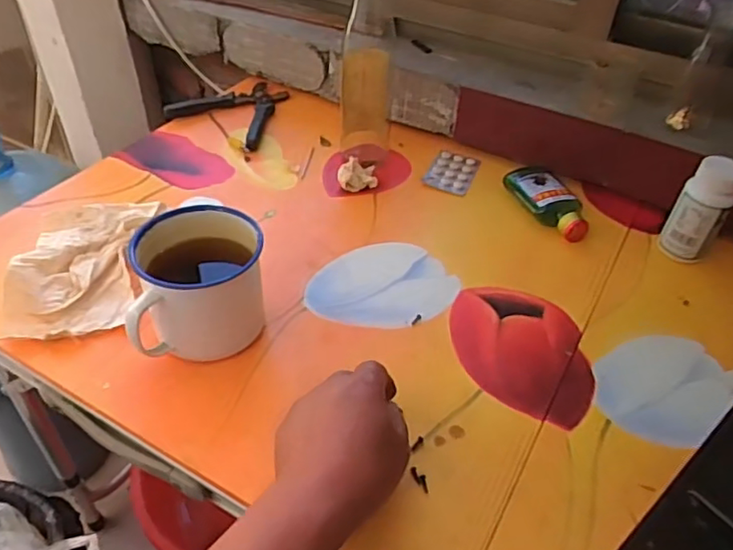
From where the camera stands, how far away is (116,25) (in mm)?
999

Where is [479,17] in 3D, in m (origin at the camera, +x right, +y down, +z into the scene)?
(0.149, -0.341, 0.808)

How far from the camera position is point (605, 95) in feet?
2.338

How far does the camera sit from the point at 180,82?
112.2 cm

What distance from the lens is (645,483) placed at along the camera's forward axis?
1.467 ft

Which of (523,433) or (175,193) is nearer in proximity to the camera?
(523,433)

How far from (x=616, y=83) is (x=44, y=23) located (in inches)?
33.72

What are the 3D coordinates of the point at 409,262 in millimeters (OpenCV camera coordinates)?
(46, -13, 652)

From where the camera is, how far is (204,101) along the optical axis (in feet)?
2.822

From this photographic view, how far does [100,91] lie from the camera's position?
1046mm

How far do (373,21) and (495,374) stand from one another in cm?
41.0

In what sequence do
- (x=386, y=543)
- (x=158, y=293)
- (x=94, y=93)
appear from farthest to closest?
1. (x=94, y=93)
2. (x=158, y=293)
3. (x=386, y=543)

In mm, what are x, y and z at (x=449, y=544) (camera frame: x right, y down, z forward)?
(57, 184, 417)

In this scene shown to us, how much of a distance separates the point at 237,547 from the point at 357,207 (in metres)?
0.470

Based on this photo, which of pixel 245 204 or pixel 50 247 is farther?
pixel 245 204

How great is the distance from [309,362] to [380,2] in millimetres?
400

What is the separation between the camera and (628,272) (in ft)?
2.133

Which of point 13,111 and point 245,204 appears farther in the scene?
point 13,111

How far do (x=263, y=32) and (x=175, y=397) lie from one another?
0.581m

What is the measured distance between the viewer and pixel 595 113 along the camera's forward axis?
2.386 ft

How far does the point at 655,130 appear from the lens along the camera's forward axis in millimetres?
718

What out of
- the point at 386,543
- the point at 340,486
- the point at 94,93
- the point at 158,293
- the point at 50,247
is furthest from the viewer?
the point at 94,93

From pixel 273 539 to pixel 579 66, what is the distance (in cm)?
63.3
